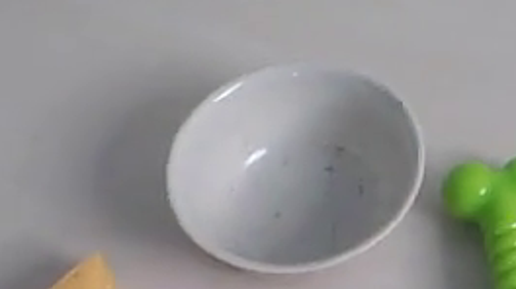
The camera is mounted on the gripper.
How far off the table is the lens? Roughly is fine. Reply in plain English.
The camera is at 0.43 metres.
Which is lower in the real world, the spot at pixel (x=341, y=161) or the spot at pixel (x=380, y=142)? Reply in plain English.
The spot at pixel (x=341, y=161) is lower.
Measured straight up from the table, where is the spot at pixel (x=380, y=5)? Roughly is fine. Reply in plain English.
Its height is 0.00 metres.
